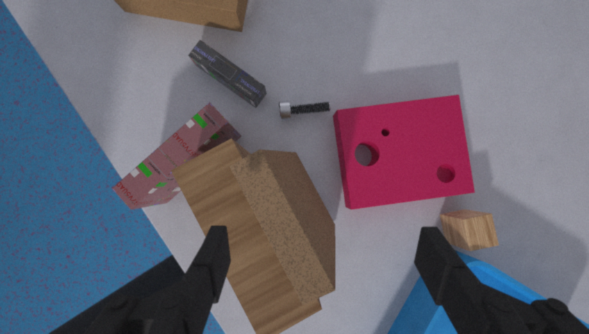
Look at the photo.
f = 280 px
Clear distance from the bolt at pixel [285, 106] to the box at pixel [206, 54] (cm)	1.7
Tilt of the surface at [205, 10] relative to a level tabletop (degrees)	90
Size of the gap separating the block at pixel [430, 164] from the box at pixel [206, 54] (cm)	7.0
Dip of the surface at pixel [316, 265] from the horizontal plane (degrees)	10
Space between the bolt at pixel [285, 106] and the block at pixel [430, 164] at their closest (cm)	0.5
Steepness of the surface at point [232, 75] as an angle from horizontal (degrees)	0
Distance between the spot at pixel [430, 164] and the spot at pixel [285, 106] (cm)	14.4
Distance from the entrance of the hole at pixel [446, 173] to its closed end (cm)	0.9
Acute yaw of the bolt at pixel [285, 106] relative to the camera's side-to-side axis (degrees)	6
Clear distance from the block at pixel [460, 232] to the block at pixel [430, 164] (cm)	1.8
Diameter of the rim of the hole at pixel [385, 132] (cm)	0.8
